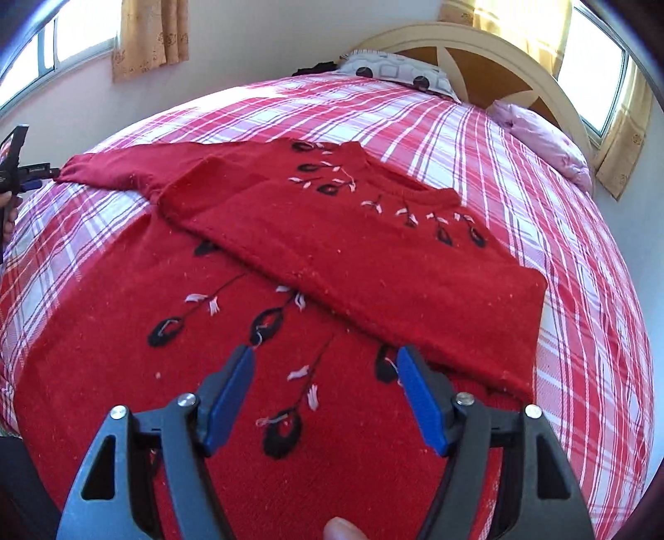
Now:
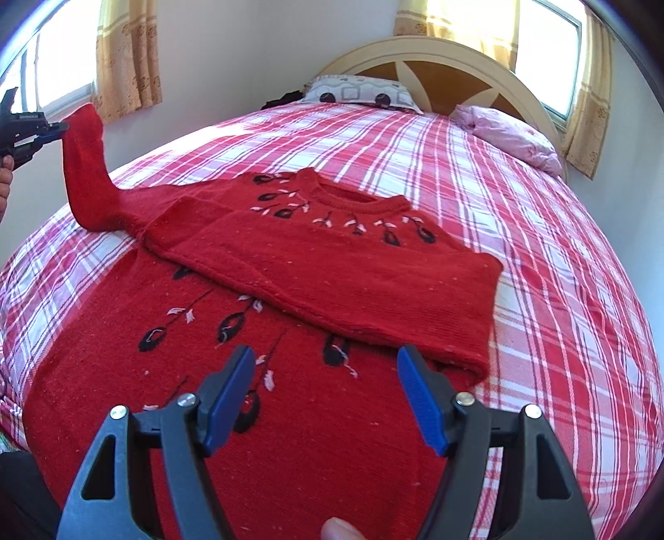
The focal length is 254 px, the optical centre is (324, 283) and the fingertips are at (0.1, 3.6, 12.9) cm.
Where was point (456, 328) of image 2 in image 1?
[510, 353]
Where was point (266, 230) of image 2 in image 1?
[309, 207]
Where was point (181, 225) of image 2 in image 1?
[205, 190]
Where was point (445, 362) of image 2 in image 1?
[498, 388]
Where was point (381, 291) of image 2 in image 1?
[438, 300]
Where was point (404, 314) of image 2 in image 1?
[463, 331]
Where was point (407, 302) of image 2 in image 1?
[465, 317]
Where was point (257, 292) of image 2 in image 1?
[301, 285]
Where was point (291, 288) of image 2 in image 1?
[340, 284]
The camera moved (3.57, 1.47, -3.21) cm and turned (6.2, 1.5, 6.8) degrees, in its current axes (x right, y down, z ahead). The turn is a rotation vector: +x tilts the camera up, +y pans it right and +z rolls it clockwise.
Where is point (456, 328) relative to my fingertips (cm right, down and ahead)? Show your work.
In image 1: (510, 353)
Lens distortion: too large to triangulate
Depth by eye ≈ 17.2 cm
Right of the camera ≈ 10.0 cm
Down from the camera ≈ 3.4 cm
From the fingertips = (right, down, depth) - fingertips = (10.0, 3.4, 17.2) - (0.1, 3.6, 12.9) = (9.9, -0.2, 4.3) cm
Between the fingers? no
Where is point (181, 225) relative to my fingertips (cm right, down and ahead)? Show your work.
In image 1: (205, 190)
Lens distortion: too large to triangulate
Depth by eye ≈ 25.4 cm
Right of the camera ≈ -16.6 cm
Down from the camera ≈ -6.8 cm
From the fingertips = (right, down, depth) - fingertips = (-16.6, -6.8, 25.4) - (0.1, 3.6, 12.9) = (-16.7, -10.4, 12.5) cm
Between the fingers? no
